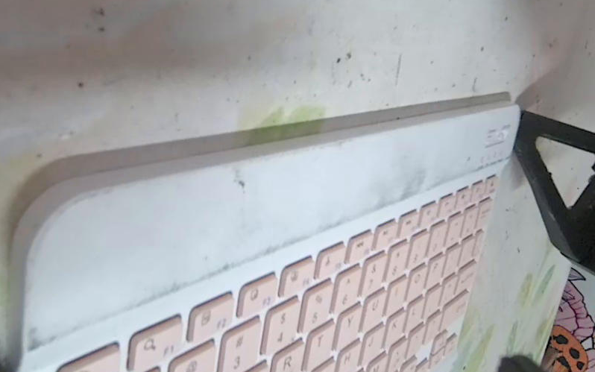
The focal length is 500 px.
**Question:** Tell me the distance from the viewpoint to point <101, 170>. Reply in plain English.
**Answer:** The camera is separated from point <101, 170> by 98 mm.

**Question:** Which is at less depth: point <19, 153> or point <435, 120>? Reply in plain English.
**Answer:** Between point <19, 153> and point <435, 120>, the lens is nearest to point <19, 153>.

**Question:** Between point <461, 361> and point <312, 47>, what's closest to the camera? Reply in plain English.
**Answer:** The nearer to the camera, of point <461, 361> and point <312, 47>, is point <312, 47>.

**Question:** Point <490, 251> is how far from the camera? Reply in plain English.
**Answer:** The range from the camera to point <490, 251> is 322 mm.

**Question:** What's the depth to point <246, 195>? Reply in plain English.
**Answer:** The camera is separated from point <246, 195> by 127 mm.

